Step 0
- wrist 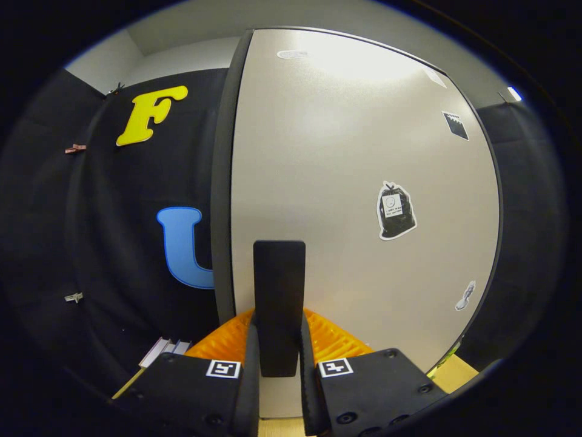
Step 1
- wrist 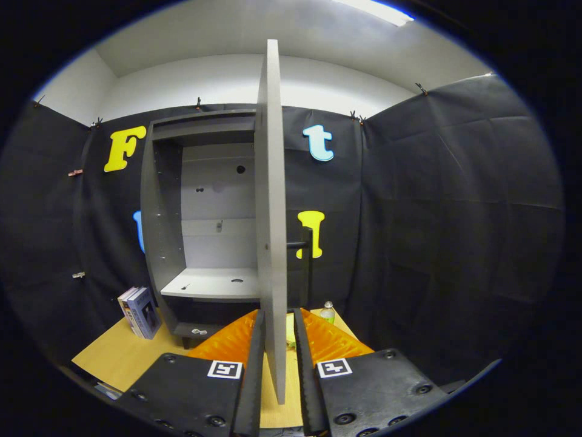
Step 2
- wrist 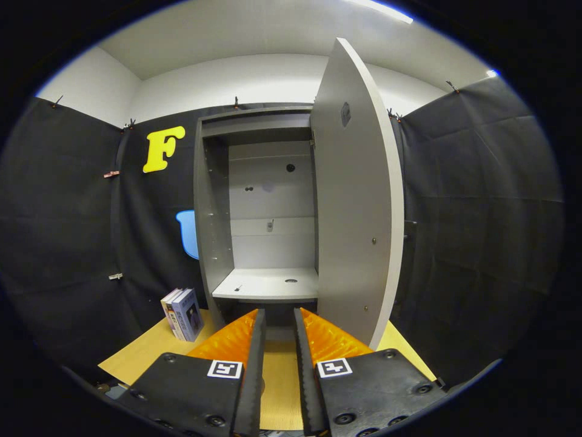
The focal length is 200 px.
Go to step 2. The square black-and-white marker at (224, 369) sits 5.6 centimetres from the camera.
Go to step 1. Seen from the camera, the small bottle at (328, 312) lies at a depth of 67.9 centimetres.
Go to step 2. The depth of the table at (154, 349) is 45.1 centimetres.
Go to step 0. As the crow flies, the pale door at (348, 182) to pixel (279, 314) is 11.6 centimetres.
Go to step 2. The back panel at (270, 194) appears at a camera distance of 78.2 centimetres.
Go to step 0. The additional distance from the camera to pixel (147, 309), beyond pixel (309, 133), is 33.4 centimetres.
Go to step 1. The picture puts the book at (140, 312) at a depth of 49.4 centimetres.
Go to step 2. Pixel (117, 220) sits 78.7 centimetres from the camera.
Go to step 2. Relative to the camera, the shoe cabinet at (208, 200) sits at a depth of 56.0 centimetres.
